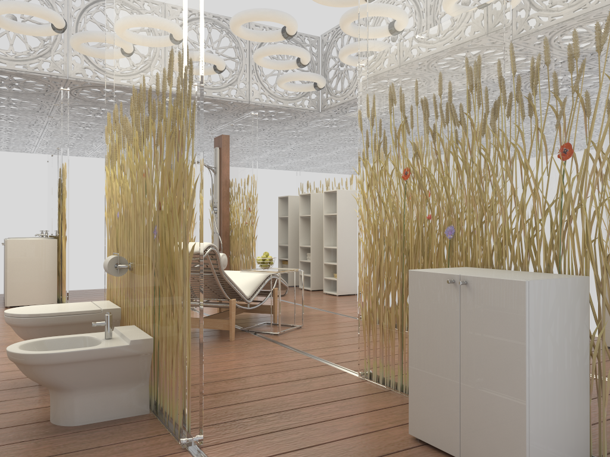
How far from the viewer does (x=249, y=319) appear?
534 cm

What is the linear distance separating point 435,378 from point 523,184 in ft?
2.91

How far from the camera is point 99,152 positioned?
1261 centimetres

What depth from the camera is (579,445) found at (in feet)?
6.31

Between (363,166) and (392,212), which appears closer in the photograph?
(392,212)

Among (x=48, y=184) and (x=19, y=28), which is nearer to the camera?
(x=19, y=28)

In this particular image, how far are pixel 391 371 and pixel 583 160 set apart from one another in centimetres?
154

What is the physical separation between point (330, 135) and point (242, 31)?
274cm

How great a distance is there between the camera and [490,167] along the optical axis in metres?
2.36

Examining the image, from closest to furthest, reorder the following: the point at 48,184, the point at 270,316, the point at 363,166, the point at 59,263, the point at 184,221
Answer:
the point at 184,221 < the point at 363,166 < the point at 270,316 < the point at 59,263 < the point at 48,184

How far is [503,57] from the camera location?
7.56 feet

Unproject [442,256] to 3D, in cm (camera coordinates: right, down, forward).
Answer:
(68, 14, 262)

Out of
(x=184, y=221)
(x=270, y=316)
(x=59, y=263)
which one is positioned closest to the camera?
(x=184, y=221)

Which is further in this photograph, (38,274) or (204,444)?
(38,274)

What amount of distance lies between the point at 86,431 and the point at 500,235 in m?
2.03

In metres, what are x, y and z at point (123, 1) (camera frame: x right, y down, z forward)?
(-1.09, -1.37, 3.18)

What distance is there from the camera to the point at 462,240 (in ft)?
8.21

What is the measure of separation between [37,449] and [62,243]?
4.63 metres

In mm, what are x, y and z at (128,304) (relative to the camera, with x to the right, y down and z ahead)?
(-1008, 435, 3026)

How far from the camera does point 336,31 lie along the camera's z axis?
8.08m

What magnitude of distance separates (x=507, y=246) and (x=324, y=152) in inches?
240

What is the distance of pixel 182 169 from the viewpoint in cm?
216

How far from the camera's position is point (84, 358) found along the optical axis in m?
2.38
